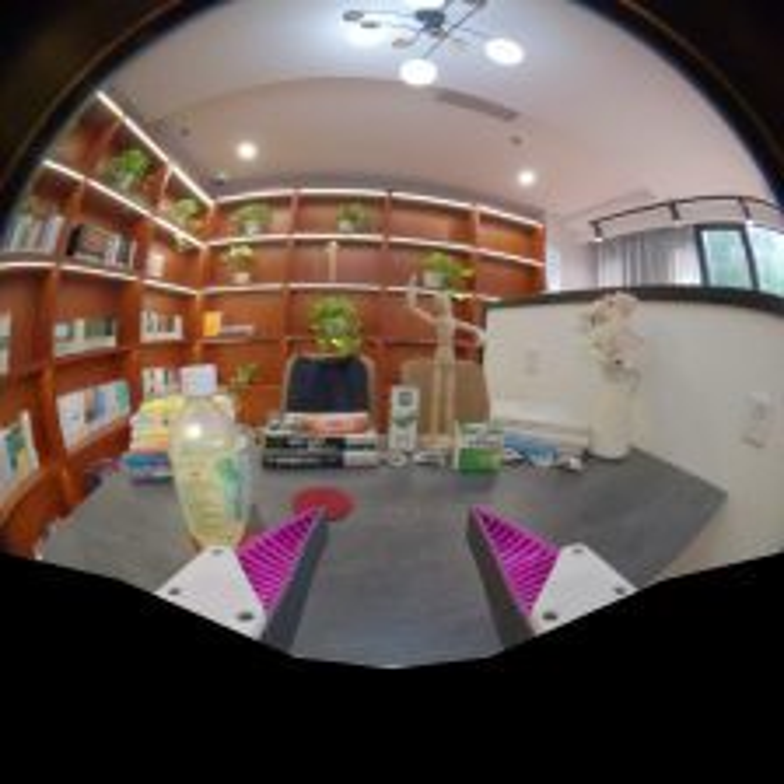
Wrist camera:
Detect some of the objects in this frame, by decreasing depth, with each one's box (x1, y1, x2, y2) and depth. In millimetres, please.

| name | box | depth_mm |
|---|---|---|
| green potted plant | [424, 252, 472, 290] | 2379 |
| green potted plant | [231, 364, 259, 410] | 2362 |
| green potted plant | [312, 298, 360, 354] | 2338 |
| green potted plant | [336, 203, 371, 234] | 2250 |
| green potted plant | [220, 245, 256, 284] | 2106 |
| green potted plant | [231, 203, 273, 234] | 2063 |
| chair | [402, 360, 490, 434] | 1288 |
| chair | [280, 354, 378, 424] | 1157 |
| wooden mannequin figure | [406, 276, 486, 455] | 642 |
| green and white box | [388, 385, 420, 452] | 608 |
| white flower vase | [588, 368, 637, 458] | 544 |
| green and white box | [452, 424, 504, 472] | 528 |
| book | [262, 452, 378, 469] | 518 |
| red round coaster | [290, 486, 354, 522] | 413 |
| plastic bottle | [168, 364, 256, 550] | 194 |

